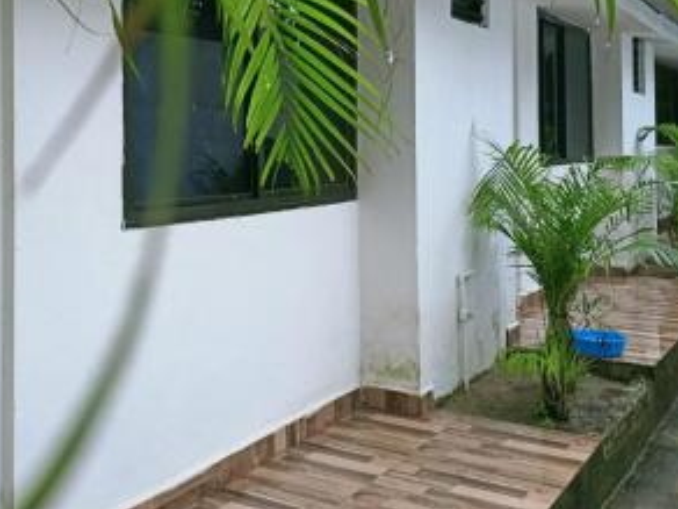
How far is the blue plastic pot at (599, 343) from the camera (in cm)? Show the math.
Edges: (572, 340), (627, 344)
Real span ~ 29.2 cm
Apparent span = sqrt((627 - 572)**2 + (344 - 340)**2) = 55 px
Focal length ~ 890 px
Distance from the camera = focal length * real span / apparent span = 890 * 29.2 / 55 = 472.5 cm
